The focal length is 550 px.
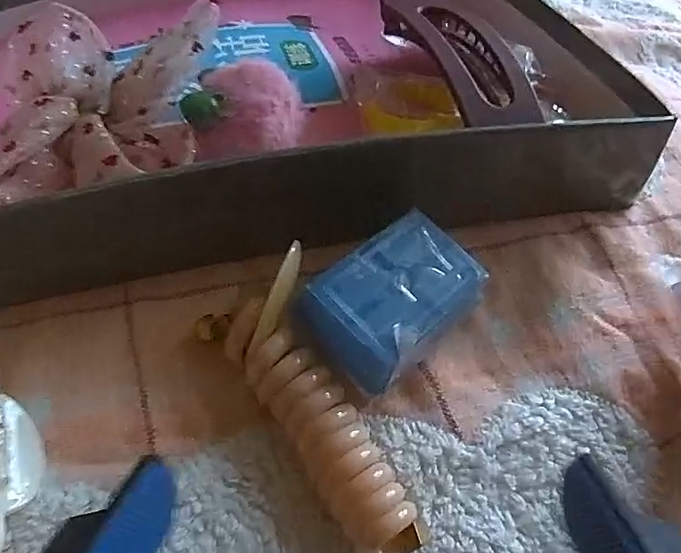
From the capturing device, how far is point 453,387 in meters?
0.142

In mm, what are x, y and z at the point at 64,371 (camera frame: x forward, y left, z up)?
(131, 74, -24)

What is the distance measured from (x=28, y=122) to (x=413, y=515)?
16.3 centimetres

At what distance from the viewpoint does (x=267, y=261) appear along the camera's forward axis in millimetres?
160

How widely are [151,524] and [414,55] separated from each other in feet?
0.720

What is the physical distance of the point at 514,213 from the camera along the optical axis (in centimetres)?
17.6

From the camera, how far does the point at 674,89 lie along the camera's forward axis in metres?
0.265

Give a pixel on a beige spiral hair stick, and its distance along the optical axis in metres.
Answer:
[329,439], 0.119 metres

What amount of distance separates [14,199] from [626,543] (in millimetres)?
176

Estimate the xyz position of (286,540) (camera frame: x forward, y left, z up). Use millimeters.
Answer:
(114, 13, -59)

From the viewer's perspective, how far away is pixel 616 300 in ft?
0.534

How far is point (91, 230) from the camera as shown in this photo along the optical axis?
0.431 feet

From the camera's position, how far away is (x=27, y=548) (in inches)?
3.99

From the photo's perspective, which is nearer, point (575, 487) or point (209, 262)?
point (575, 487)

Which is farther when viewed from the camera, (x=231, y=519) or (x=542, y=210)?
(x=542, y=210)

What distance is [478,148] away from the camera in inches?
5.77

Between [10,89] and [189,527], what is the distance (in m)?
0.164

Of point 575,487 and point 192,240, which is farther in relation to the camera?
point 192,240

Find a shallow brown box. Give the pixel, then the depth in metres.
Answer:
(221, 218), 0.142 metres

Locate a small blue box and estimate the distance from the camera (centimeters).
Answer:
[391,307], 12.9 centimeters
